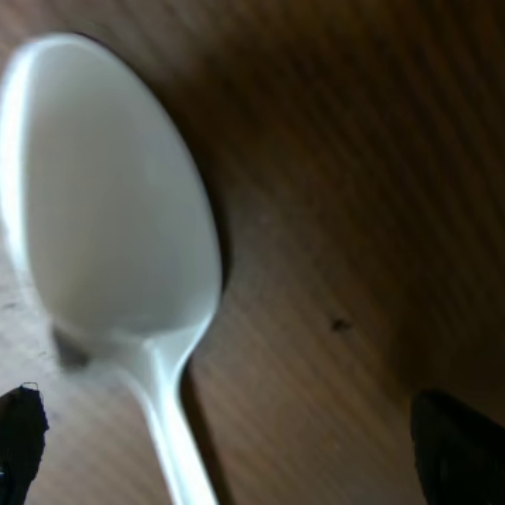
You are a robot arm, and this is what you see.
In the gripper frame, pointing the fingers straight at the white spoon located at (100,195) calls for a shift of 2.0cm to the left and 4.6cm up.
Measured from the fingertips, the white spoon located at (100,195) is 5.0cm away.
